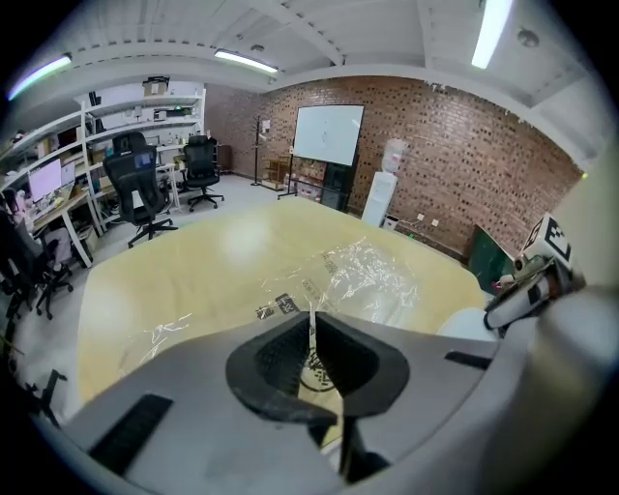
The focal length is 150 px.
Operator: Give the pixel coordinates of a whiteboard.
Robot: (329, 132)
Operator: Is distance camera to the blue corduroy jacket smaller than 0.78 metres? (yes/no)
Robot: Not visible
